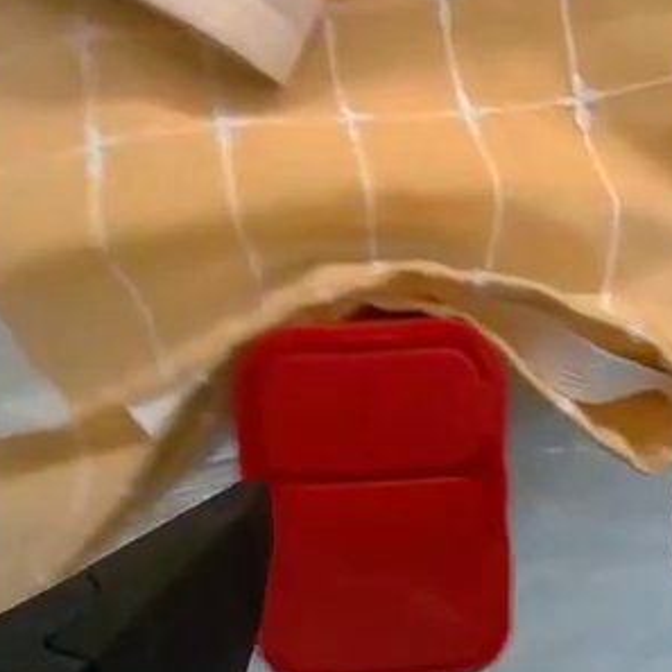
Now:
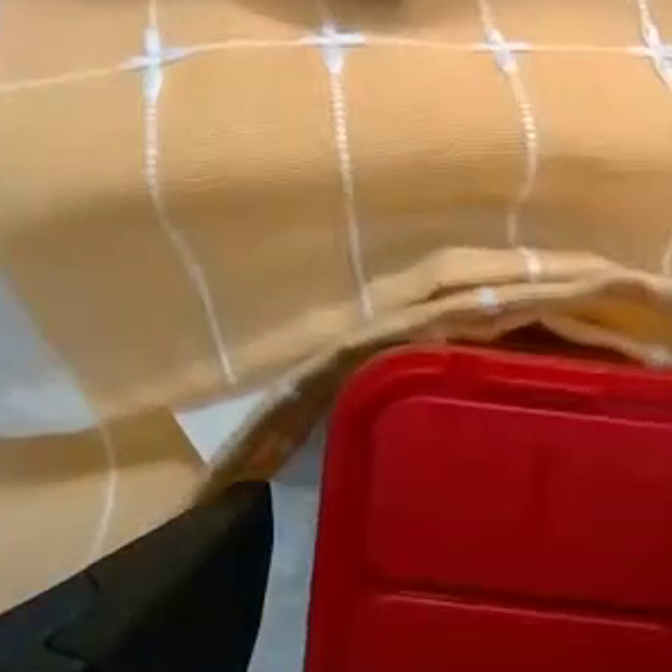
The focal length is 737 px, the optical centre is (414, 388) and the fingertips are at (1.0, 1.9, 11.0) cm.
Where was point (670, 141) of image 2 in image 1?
[472, 178]
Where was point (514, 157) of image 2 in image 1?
[354, 198]
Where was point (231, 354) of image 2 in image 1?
[168, 359]
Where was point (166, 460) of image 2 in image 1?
[124, 443]
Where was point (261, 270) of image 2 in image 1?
[187, 293]
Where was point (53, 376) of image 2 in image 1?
[35, 388]
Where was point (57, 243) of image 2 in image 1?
[34, 287]
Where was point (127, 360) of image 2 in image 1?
[91, 370]
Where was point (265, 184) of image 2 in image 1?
[182, 235]
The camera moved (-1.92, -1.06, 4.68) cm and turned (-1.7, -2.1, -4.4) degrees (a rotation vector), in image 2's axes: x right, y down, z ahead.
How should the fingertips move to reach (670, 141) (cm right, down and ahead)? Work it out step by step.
Same point in image 1: (472, 178)
Lens distortion: small
Corrected for the turn = (472, 178) rotated by (1.7, 2.1, 4.4) degrees = (517, 159)
Parallax in x = 517 - 670 = -153 px
Pixels from centre = 517 - 414 = 103 px
Depth = (focal length * move right - pixels from centre * move ahead) / parallax = (737 * (-1.92) - 103 * 4.68) / (-153) = (-1415.04 - 482.04) / (-153) = -1897.08 / (-153) = 12.4 cm
Right of the camera = (x - centre x) * depth / focal length = (670 - 414) * 12.4 / 737 = 4.3 cm
Down from the camera = (y - centre y) * depth / focal length = (141 - 388) * 12.4 / 737 = -4.2 cm
From the fingertips = (right, down, depth) - fingertips = (4.3, -4.2, 12.4) - (1.0, 1.9, 11.0) = (3.3, -6.1, 1.4) cm
Between the fingers? no
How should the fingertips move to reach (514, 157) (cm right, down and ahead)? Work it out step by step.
Same point in image 1: (354, 198)
Lens distortion: small
Corrected for the turn = (354, 198) rotated by (1.7, 2.1, 4.4) degrees = (396, 172)
Parallax in x = 396 - 514 = -118 px
Pixels from centre = 396 - 414 = -18 px
Depth = (focal length * move right - pixels from centre * move ahead) / parallax = (737 * (-1.92) - (-18) * 4.68) / (-118) = (-1415.04 - (-84.24)) / (-118) = -1330.8 / (-118) = 11.3 cm
Right of the camera = (x - centre x) * depth / focal length = (514 - 414) * 11.3 / 737 = 1.5 cm
Down from the camera = (y - centre y) * depth / focal length = (157 - 388) * 11.3 / 737 = -3.5 cm
From the fingertips = (right, down, depth) - fingertips = (1.5, -3.5, 11.3) - (1.0, 1.9, 11.0) = (0.5, -5.4, 0.3) cm
Between the fingers? no
